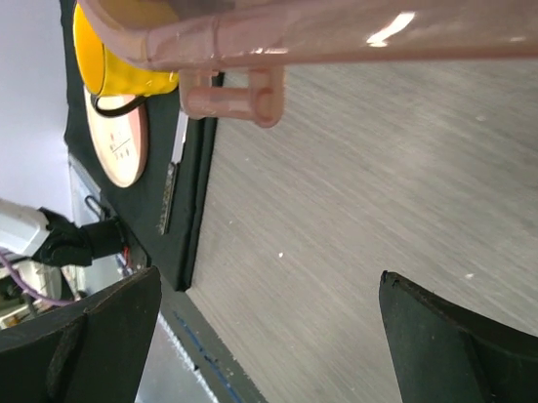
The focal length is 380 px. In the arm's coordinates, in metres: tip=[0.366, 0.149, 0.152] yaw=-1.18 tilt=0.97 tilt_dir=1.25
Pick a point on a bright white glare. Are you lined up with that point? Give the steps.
Bright white glare: at (401, 21)
Going straight down, the gripper lands at: (431, 220)
Gap right in the picture ≈ 0.062 m (measured in the arm's xy plane; from this camera angle, the point appears left of the landing spot)
Gap up in the picture ≈ 0.078 m
Picture right, in the arm's axes = (cos(yaw), sin(yaw)) = (cos(-1.18), sin(-1.18)) = (0.381, -0.925)
Picture up, in the arm's axes = (-sin(yaw), cos(yaw)) = (0.925, 0.381)
Move = gap right × picture right + gap up × picture up = 0.062 × (0.381, -0.925) + 0.078 × (0.925, 0.381) = (0.096, -0.028) m
Goal = tip + move = (0.366, 0.149) + (0.096, -0.028) = (0.462, 0.121) m
Length of the move = √(0.096² + (-0.028)²) = 0.100 m
Lined up (within 0.02 m)? 0.100 ≥ 0.02, so no
